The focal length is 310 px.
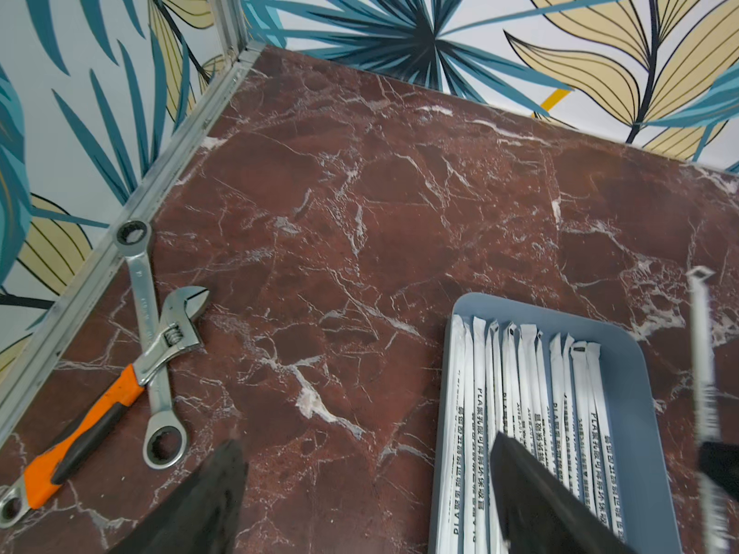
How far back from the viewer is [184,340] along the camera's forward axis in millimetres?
272

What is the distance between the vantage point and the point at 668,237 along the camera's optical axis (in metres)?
0.41

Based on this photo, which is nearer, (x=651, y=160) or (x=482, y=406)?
(x=482, y=406)

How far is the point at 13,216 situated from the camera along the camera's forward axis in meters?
0.28

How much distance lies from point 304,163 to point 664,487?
1.489ft

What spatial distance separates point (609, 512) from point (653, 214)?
0.36 m

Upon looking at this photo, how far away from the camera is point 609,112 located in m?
0.48

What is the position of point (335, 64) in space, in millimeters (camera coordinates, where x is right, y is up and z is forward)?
(-53, 307, 479)

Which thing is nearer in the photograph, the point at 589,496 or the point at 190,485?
the point at 190,485

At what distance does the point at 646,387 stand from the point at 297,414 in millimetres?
312

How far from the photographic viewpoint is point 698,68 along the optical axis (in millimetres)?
412

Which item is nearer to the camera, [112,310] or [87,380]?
[87,380]

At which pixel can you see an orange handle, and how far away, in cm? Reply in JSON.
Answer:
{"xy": [83, 431], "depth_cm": 24.2}

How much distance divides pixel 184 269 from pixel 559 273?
0.42 m

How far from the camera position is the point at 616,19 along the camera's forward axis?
38.9 cm

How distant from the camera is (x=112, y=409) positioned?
249 millimetres

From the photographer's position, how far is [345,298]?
1.066 feet

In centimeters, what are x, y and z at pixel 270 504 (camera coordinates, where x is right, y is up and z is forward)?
(-7.8, -16.9, 24.7)
